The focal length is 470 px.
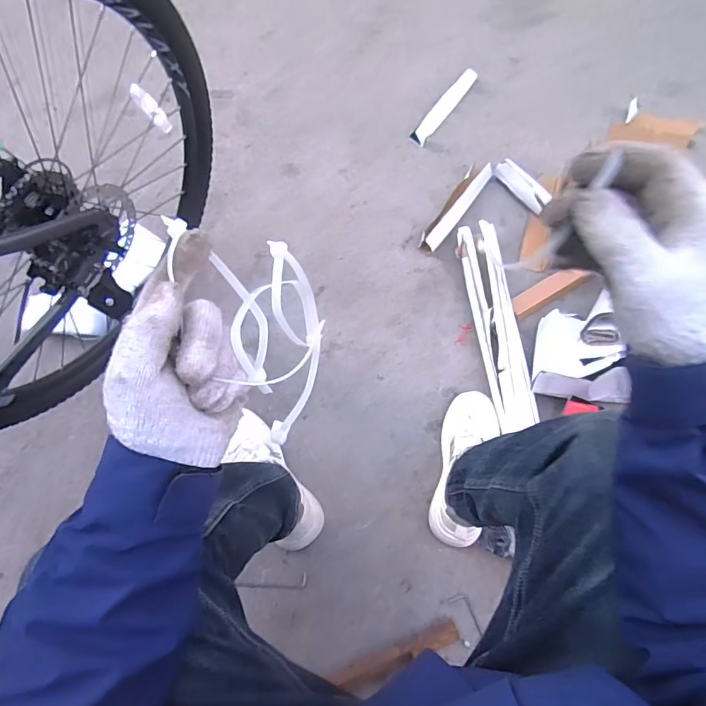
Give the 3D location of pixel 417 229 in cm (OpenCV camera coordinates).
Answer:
(14.6, -27.7, 105.6)

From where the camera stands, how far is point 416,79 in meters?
1.181

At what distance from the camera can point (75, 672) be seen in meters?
0.276

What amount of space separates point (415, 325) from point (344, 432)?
26.8cm

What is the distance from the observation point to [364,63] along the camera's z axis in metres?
1.199

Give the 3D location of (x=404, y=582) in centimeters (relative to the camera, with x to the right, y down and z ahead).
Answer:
(8.9, 39.7, 79.8)

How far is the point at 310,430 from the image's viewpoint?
0.912 metres

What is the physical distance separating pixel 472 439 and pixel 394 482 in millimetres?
170

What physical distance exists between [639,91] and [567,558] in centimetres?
125.6

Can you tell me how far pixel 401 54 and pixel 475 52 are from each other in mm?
191

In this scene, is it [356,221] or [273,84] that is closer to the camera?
[356,221]

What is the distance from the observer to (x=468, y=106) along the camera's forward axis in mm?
1156

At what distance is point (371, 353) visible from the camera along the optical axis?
0.961 metres

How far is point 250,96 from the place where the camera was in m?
1.175

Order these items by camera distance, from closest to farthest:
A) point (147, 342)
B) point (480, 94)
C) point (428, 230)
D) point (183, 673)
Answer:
point (147, 342), point (183, 673), point (428, 230), point (480, 94)

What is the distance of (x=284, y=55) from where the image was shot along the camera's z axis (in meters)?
1.218

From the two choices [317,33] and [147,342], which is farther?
[317,33]

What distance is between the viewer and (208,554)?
0.459 meters

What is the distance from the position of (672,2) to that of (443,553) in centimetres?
159.5

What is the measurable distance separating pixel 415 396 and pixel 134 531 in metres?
0.679

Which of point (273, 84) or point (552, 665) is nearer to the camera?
point (552, 665)

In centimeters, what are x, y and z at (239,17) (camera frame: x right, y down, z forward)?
(-28.5, -85.1, 123.2)

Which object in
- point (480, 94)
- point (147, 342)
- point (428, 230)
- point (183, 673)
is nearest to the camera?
point (147, 342)
